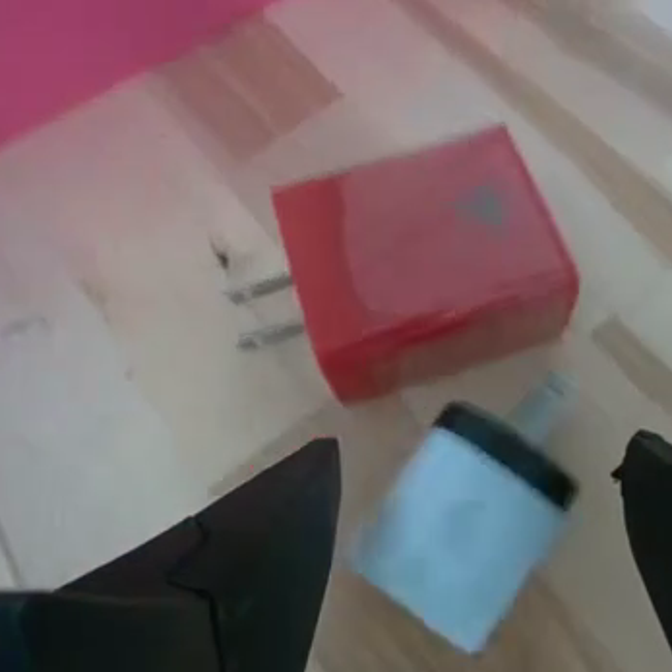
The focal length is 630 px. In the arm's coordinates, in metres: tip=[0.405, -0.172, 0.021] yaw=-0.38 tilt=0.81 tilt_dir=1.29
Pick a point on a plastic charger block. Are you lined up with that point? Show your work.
Plastic charger block: at (428, 258)
Going straight down, the gripper lands at: (486, 463)
Gap right in the image ≈ -0.009 m
Gap up in the image ≈ 0.043 m
Image right, in the arm's axes = (cos(yaw), sin(yaw)) = (cos(-0.38), sin(-0.38)) = (0.929, -0.371)
Image up, in the arm's axes = (-sin(yaw), cos(yaw)) = (0.371, 0.929)
Move = gap right × image right + gap up × image up = -0.009 × (0.929, -0.371) + 0.043 × (0.371, 0.929) = (0.008, 0.043) m
New position = tip + move = (0.405, -0.172) + (0.008, 0.043) = (0.413, -0.129) m
Length of the move = √(0.008² + 0.043²) = 0.044 m
Lined up (within 0.02 m)? 0.044 ≥ 0.02, so no
